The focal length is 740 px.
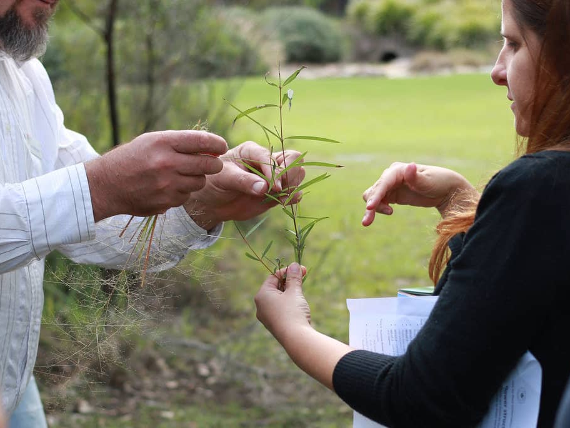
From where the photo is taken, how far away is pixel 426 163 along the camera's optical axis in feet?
31.1

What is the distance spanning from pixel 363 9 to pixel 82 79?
18470 millimetres

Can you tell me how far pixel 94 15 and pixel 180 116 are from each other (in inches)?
41.8

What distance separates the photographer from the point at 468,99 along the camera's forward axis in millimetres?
15818

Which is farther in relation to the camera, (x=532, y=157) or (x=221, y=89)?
(x=221, y=89)

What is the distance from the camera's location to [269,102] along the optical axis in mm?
10544

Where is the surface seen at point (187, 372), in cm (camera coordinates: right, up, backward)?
(-61, -99, -467)

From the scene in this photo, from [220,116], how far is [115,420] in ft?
9.23

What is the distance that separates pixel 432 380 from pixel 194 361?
3583 mm

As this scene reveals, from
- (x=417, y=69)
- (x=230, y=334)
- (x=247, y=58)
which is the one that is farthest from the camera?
(x=417, y=69)

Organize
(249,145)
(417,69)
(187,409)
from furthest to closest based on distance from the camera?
(417,69), (187,409), (249,145)

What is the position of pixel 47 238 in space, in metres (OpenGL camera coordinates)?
(-0.54, -0.06, -1.69)

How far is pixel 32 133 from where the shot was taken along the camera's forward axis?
84.6 inches

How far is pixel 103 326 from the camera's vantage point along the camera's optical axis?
2.06 m

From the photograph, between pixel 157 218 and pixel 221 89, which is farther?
pixel 221 89

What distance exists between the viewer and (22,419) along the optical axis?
218cm

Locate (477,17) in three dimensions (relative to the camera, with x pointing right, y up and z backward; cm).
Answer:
(586, 595, -2252)

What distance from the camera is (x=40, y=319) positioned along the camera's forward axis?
2.06 m

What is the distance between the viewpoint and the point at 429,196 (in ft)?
6.32

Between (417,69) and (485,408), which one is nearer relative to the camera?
(485,408)

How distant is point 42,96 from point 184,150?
2.55ft

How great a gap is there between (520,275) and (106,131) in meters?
5.13

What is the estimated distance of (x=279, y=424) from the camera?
408 centimetres
